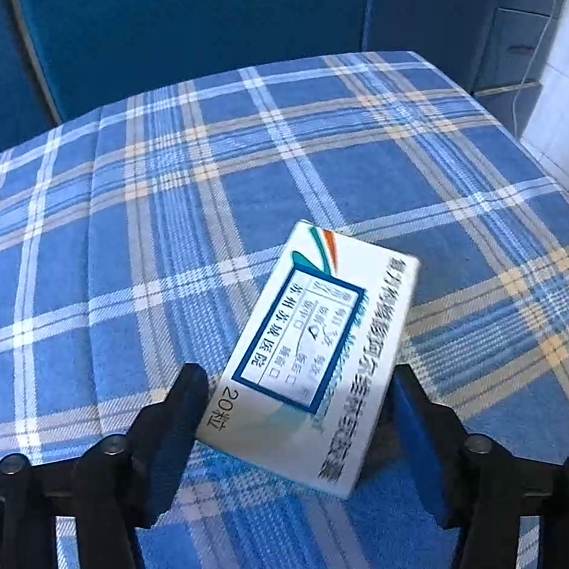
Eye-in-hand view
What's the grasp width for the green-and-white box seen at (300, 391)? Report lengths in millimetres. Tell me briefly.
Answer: The physical width of the green-and-white box seen at (300, 391) comes out to 49 millimetres.
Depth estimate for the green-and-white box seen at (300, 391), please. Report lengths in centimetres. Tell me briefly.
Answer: The depth of the green-and-white box seen at (300, 391) is 10.9 centimetres.
